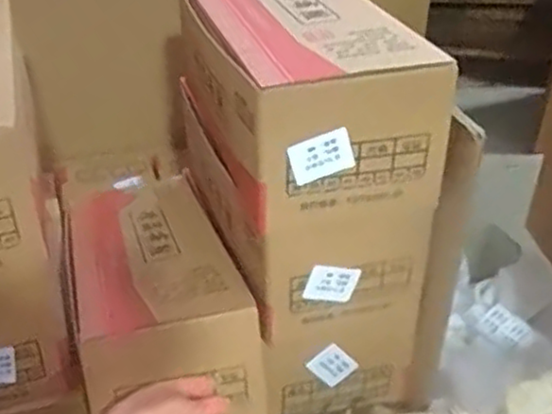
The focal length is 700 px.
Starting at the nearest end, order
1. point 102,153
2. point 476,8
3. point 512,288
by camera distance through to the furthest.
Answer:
1. point 102,153
2. point 512,288
3. point 476,8

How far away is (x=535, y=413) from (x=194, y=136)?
39.0 cm

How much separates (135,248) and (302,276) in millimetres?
170

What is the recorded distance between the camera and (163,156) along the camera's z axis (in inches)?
41.09

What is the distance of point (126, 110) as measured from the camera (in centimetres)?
101.2

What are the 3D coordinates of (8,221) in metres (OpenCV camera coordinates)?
(-0.164, 0.009, 0.417)

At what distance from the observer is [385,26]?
0.523 m

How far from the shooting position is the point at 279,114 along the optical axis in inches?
17.63

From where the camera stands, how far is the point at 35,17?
889 millimetres

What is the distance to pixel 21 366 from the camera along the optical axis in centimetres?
48.3

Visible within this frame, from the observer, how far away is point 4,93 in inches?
16.98

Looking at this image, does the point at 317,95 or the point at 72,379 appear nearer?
the point at 317,95

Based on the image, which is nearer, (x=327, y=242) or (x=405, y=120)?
(x=405, y=120)

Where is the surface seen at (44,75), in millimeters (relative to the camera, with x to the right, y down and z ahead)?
(-319, -183, 945)

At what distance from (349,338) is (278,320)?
0.252 ft

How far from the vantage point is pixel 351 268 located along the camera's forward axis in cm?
53.8

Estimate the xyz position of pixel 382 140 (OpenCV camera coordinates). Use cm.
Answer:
(6.9, -4.4, 47.7)

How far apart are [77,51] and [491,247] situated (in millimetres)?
725

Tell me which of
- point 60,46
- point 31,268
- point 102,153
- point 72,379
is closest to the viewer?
point 31,268

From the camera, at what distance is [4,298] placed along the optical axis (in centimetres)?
44.5

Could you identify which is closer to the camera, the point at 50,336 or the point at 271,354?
the point at 50,336

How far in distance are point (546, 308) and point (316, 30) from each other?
0.762 metres

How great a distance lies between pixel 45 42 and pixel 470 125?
637 mm
